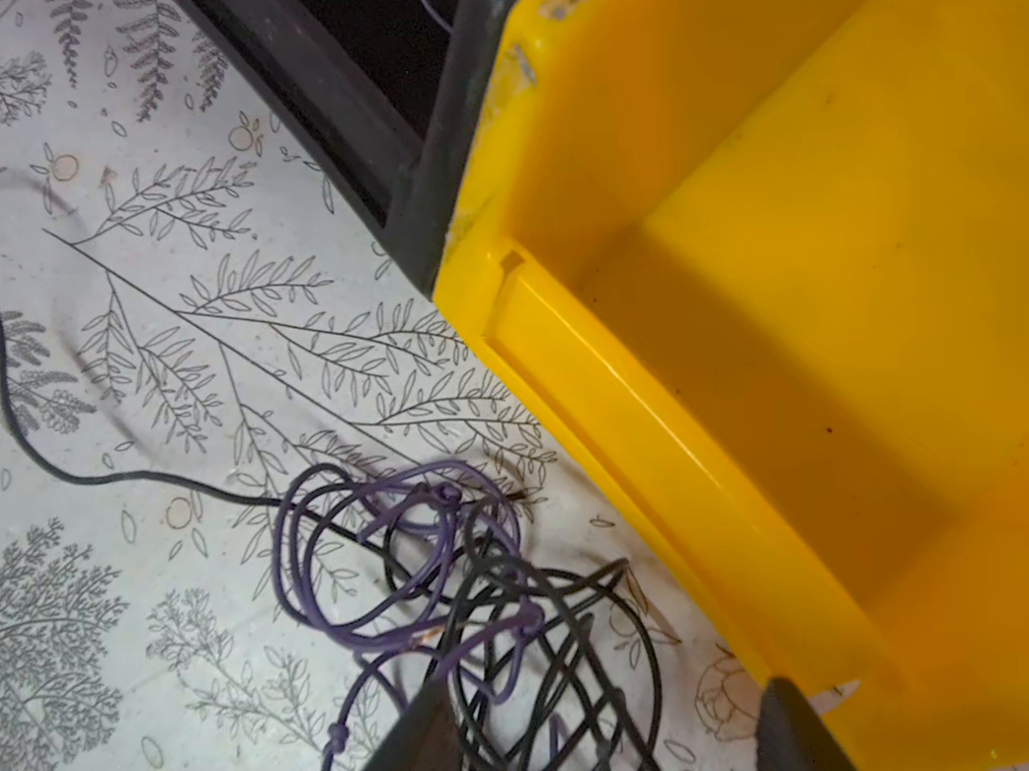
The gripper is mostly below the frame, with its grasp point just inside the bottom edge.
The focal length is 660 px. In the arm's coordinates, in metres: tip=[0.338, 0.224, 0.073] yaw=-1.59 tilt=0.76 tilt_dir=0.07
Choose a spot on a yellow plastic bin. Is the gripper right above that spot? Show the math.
Yellow plastic bin: pixel (595, 402)
Going straight down, the gripper lands at: (633, 664)
Error right in the image ≈ -0.004 m
Error up in the image ≈ 0.049 m
Image right, in the arm's axes = (cos(yaw), sin(yaw)) = (cos(-1.59), sin(-1.59)) = (-0.019, -1.000)
Image up, in the arm's axes = (-sin(yaw), cos(yaw)) = (1.000, -0.019)
Move = error right * image right + error up * image up = -0.004 * (-0.019, -1.000) + 0.049 * (1.000, -0.019) = (0.049, 0.003) m
Target = tip + move = (0.338, 0.224) + (0.049, 0.003) = (0.387, 0.227) m
Length of the move = sqrt(0.049^2 + 0.003^2) = 0.049 m
Lined up (within 0.02 m)? 0.049 >= 0.02, so no
